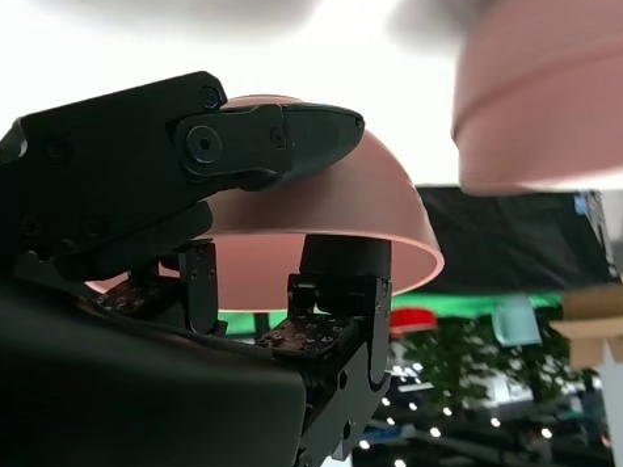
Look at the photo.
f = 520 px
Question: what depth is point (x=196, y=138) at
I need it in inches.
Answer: 3 in.

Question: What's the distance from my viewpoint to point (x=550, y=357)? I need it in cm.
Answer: Somewhere near 401 cm.

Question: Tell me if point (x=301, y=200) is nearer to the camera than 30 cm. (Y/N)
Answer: Y.

